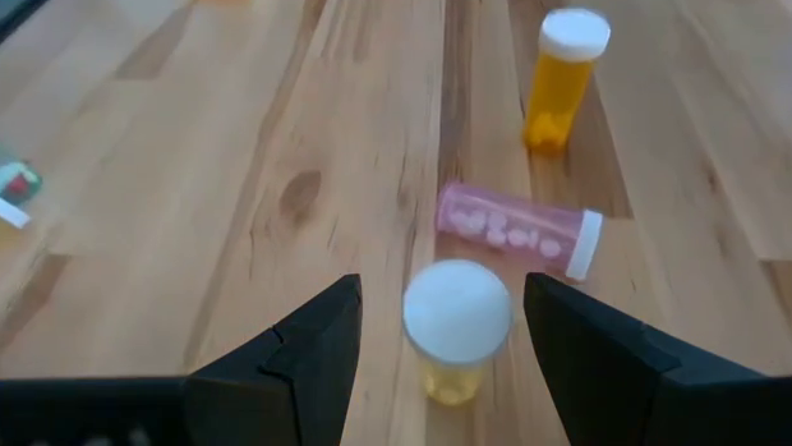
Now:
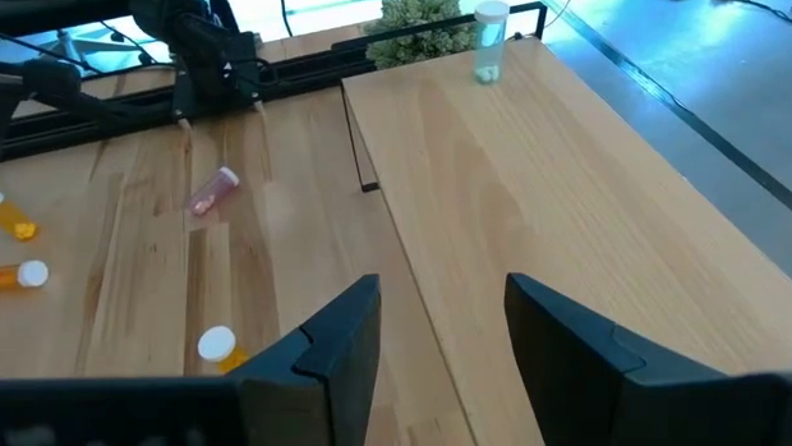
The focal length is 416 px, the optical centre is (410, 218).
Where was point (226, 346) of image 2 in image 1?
[601, 38]
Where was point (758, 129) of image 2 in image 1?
out of view
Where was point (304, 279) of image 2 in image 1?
[641, 52]
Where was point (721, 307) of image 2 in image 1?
out of view
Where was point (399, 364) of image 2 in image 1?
out of view
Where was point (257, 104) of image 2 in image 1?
out of view
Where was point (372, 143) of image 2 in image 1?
out of view
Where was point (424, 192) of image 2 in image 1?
out of view
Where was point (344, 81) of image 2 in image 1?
out of view
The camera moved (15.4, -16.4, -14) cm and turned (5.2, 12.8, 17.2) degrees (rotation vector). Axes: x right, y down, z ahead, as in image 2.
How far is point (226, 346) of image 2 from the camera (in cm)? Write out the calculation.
Same point in image 1: (601, 38)
Lens distortion: small
Corrected for the turn = (601, 38) rotated by (-5.2, -12.8, -17.2) degrees = (445, 59)
Disparity in y = 59 - 346 = -287 px
Pixels from centre = 59 - 218 = -159 px
Depth = (focal length * move down - pixels from centre * move ahead) / disparity = (416 * (-16.4) - (-159) * (-14)) / (-287) = (-6822.4 - 2226) / (-287) = -9048.4 / (-287) = 31.5 cm
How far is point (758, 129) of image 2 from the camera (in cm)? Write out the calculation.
Same point in image 1: out of view, so can't triangulate
Depth: about 171.0 cm
